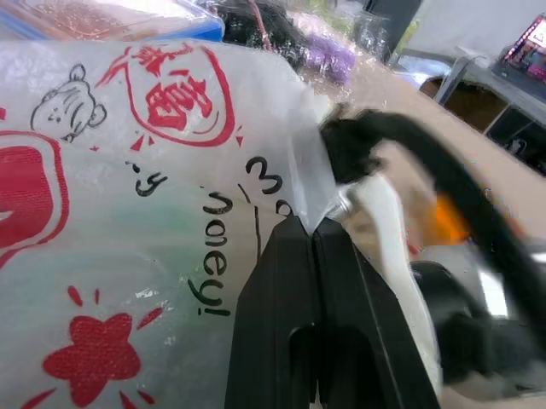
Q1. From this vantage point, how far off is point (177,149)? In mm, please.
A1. 127

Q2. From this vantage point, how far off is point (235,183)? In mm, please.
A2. 117

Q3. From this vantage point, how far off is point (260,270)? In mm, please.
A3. 75

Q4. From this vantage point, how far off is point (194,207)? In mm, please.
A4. 115

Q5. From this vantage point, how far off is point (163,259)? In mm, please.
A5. 101

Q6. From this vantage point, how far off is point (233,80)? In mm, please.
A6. 129

